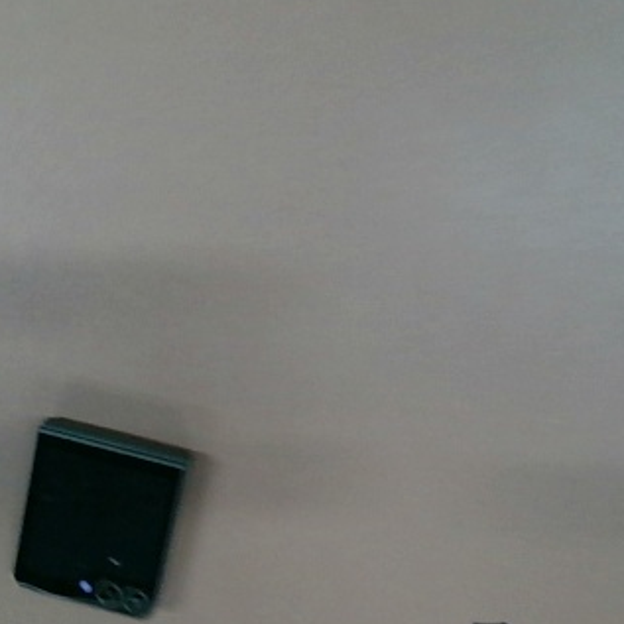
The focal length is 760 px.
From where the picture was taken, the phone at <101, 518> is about 355 mm away.
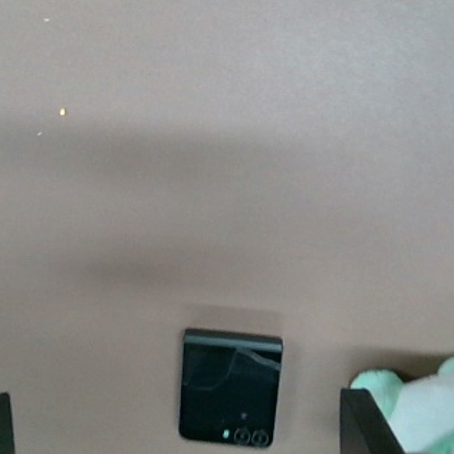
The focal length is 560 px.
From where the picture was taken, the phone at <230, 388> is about 398 mm away.
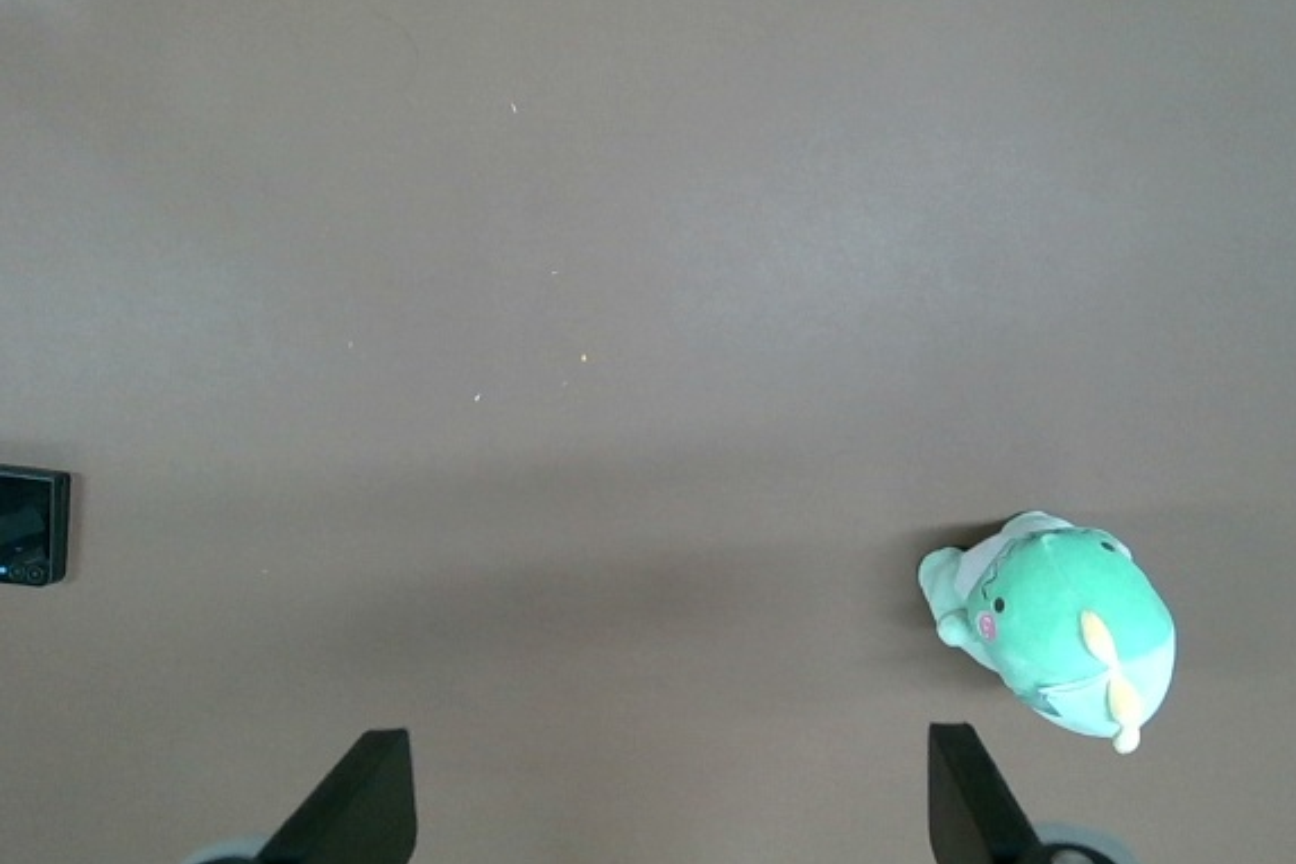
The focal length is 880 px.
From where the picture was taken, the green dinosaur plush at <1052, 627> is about 453 mm away.
